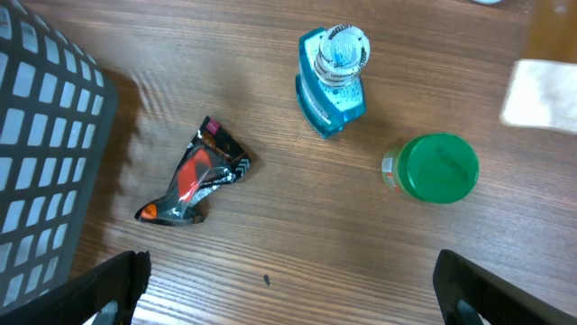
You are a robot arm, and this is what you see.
In this picture, the blue bottle is positioned, with respect to the green-lidded jar, to the left.
the blue bottle is the destination; in depth from the camera, the green-lidded jar goes closer
In image terms, the vertical direction the green-lidded jar must move to reach the blue bottle is up.
